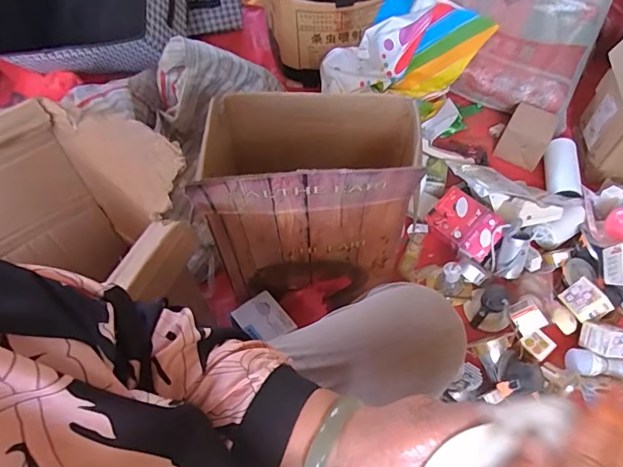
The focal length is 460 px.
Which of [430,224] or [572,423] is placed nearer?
[572,423]

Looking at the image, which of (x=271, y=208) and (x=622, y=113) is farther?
(x=622, y=113)

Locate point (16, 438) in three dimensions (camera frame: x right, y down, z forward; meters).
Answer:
(-0.117, 0.083, 0.191)

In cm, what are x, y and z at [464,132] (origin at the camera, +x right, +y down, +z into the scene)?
(42.1, -27.4, 124.9)

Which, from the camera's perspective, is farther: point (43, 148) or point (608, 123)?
point (608, 123)

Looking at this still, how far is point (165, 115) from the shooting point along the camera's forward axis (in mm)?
1104

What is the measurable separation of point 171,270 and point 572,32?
116.0 centimetres

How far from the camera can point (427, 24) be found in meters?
1.20

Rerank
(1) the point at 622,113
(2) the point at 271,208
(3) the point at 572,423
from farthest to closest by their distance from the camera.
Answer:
(1) the point at 622,113 > (2) the point at 271,208 > (3) the point at 572,423

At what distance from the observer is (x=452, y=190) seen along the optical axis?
1021mm

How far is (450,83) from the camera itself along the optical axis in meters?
1.24

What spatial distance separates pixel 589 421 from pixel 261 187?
0.44 metres

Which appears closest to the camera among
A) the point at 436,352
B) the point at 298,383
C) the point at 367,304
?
the point at 298,383

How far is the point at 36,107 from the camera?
2.125 feet

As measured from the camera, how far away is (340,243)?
74.6 centimetres

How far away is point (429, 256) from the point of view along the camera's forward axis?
3.360 ft

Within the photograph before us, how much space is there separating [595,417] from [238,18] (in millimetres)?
1505

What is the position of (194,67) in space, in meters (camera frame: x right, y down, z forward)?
(-0.237, -0.342, 1.005)

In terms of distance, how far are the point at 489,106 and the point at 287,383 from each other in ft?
3.75

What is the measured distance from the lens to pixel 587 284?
0.90 m

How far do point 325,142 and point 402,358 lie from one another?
21.57 inches

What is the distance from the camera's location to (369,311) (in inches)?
17.92

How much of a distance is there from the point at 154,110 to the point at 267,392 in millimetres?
1014
